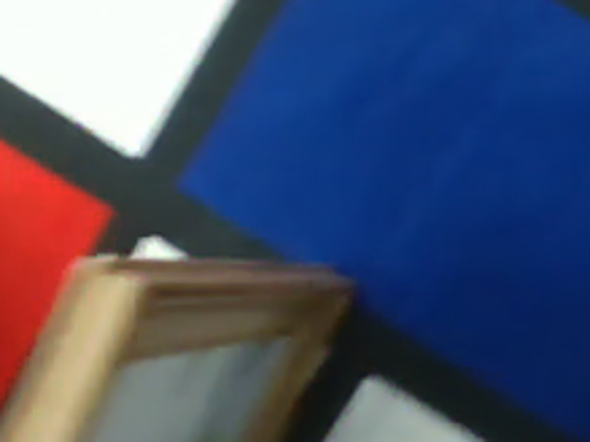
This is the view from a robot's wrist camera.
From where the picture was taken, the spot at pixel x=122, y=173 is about 0.551m away.
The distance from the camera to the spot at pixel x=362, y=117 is 0.543m.
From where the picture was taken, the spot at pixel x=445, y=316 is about 0.550m away.
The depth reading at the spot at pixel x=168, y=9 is 0.543m.
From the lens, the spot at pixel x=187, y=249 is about 0.553m away.
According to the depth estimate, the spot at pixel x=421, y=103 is 0.542m from the camera.
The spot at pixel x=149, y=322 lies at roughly 0.326m from the camera.
